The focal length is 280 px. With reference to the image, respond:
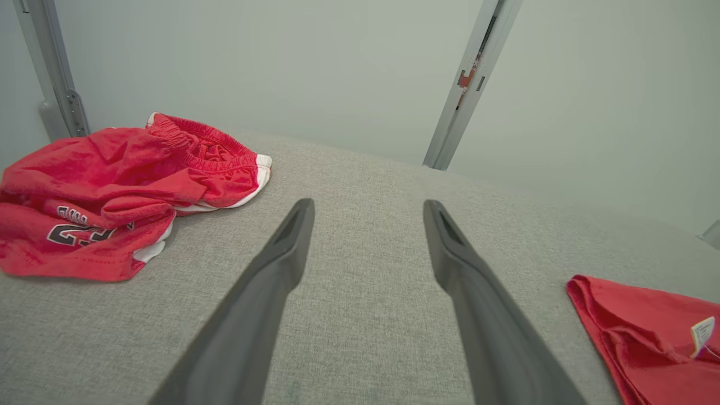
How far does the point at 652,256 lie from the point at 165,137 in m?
0.618

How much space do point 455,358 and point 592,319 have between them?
0.149 metres

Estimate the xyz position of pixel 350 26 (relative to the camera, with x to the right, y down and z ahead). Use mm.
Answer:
(-21, -374, 608)

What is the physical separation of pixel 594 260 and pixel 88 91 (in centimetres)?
114.2

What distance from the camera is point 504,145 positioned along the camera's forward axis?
742 mm

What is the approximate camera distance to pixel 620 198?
32.02 inches

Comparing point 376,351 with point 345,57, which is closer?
point 376,351

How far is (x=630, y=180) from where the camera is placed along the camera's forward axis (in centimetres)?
78.0

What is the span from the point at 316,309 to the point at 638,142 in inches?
38.15

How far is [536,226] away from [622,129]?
611 mm

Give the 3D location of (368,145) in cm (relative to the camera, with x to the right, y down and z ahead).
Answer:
(2.4, -13.2, 76.0)

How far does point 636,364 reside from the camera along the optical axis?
202 mm

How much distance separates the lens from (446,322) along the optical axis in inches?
8.37

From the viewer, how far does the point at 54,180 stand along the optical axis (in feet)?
0.650

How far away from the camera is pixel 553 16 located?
57.9 cm

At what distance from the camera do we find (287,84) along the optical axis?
2.236 ft

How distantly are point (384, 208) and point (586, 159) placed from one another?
75.4 centimetres

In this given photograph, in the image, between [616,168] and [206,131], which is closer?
[206,131]

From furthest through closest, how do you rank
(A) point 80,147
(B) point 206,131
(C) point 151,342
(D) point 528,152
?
(D) point 528,152
(B) point 206,131
(A) point 80,147
(C) point 151,342

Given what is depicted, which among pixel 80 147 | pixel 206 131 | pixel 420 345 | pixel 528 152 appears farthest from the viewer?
pixel 528 152

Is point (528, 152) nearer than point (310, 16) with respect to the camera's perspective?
No

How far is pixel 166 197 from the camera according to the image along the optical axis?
217 millimetres

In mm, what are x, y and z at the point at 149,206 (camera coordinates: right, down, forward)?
(-155, 10, 200)
